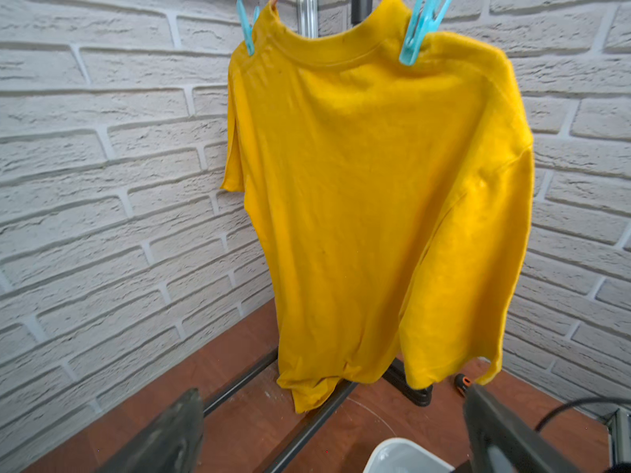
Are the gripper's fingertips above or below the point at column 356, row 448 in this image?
Above
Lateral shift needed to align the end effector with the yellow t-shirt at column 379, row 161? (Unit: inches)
Right: 1.6 inches
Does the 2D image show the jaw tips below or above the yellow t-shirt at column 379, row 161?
Below
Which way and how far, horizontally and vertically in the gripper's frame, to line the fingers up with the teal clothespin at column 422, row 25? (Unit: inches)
Right: 2.4 inches, up: 5.2 inches
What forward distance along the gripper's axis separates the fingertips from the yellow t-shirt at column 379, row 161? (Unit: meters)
Approximately 0.194 meters
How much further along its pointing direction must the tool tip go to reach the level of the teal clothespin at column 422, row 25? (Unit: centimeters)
Approximately 16.6 centimeters
